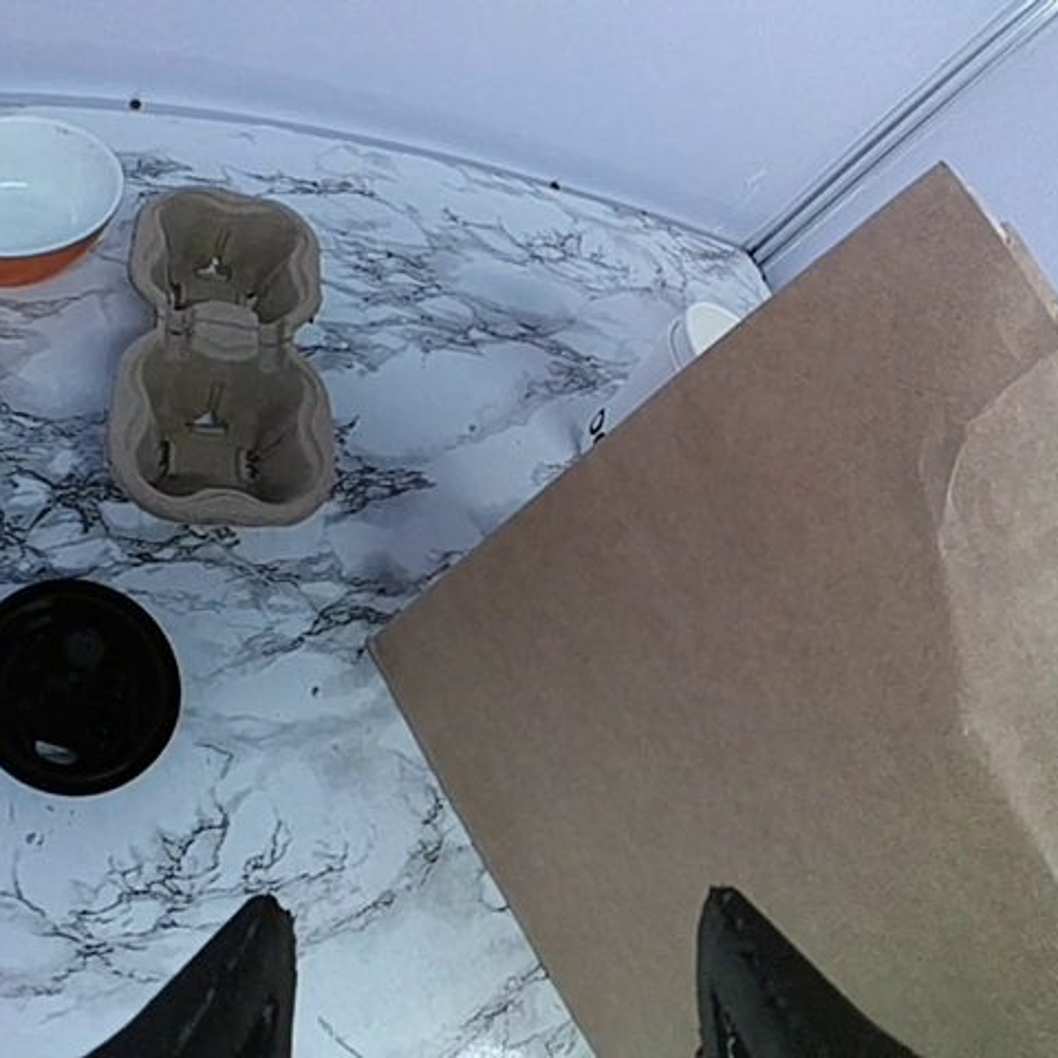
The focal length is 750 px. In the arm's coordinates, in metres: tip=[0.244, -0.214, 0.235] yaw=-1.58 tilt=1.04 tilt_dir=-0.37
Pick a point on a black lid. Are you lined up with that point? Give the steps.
Black lid: at (69, 666)
Spot straight below the gripper: (209, 913)
Offset right in the image ≈ -0.072 m
Offset up in the image ≈ 0.091 m
Image right, in the arm's axes = (cos(yaw), sin(yaw)) = (cos(-1.58), sin(-1.58)) = (-0.009, -1.000)
Image up, in the arm's axes = (-sin(yaw), cos(yaw)) = (1.000, -0.009)
Move = offset right × image right + offset up × image up = -0.072 × (-0.009, -1.000) + 0.091 × (1.000, -0.009) = (0.092, 0.071) m
Goal = tip + move = (0.244, -0.214) + (0.092, 0.071) = (0.336, -0.143) m
Distance to move = √(0.092² + 0.071²) = 0.116 m
Lined up (within 0.02 m)? 0.116 ≥ 0.02, so no
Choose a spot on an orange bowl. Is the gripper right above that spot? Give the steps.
Orange bowl: at (12, 197)
Spot straight below the gripper: (209, 913)
Offset right in the image ≈ -0.185 m
Offset up in the image ≈ 0.332 m
Image right, in the arm's axes = (cos(yaw), sin(yaw)) = (cos(-1.58), sin(-1.58)) = (-0.009, -1.000)
Image up, in the arm's axes = (-sin(yaw), cos(yaw)) = (1.000, -0.009)
Move = offset right × image right + offset up × image up = -0.185 × (-0.009, -1.000) + 0.332 × (1.000, -0.009) = (0.334, 0.182) m
Goal = tip + move = (0.244, -0.214) + (0.334, 0.182) = (0.578, -0.032) m
Distance to move = √(0.334² + 0.182²) = 0.380 m
Lined up (within 0.02 m)? 0.380 ≥ 0.02, so no
